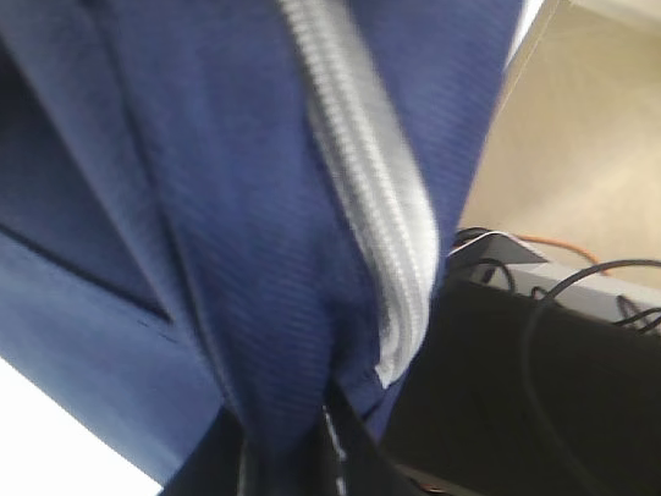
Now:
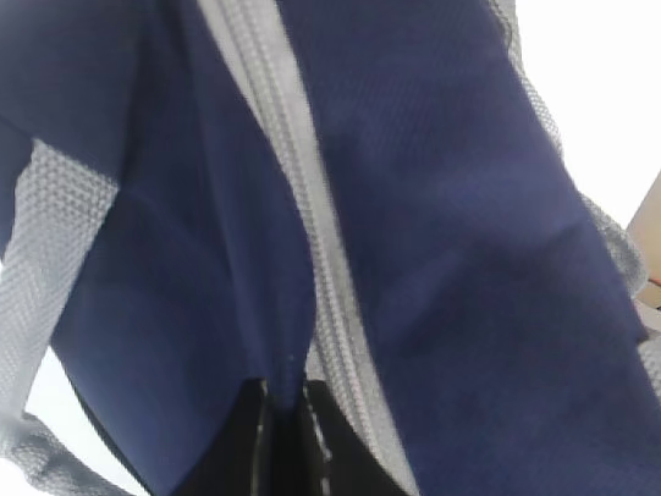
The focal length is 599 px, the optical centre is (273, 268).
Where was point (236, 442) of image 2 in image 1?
on the gripper
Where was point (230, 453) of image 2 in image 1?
on the gripper
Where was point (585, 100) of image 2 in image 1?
out of view
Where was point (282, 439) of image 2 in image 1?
on the gripper
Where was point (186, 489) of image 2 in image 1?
on the gripper
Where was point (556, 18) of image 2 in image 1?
out of view
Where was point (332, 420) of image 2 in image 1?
on the gripper
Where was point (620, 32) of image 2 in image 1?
out of view
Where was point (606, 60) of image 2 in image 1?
out of view
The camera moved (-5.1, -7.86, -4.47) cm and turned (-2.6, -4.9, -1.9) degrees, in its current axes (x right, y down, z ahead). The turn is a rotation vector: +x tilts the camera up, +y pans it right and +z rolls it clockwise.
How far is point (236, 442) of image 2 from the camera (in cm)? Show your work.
Match in image 1: it moves with the camera, so can't triangulate
Depth: about 9.1 cm
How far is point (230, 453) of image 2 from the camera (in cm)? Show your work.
Match in image 1: it moves with the camera, so can't triangulate
Depth: about 8.8 cm
